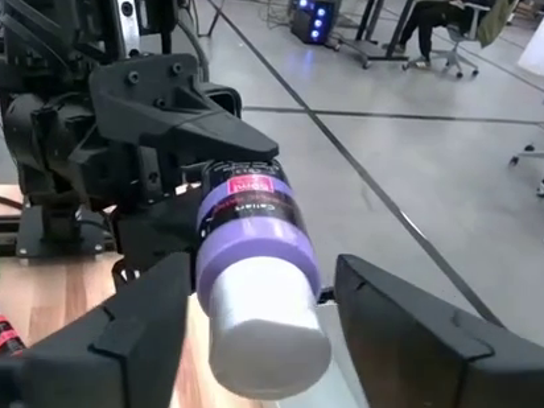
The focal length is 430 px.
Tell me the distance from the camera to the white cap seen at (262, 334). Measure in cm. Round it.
9
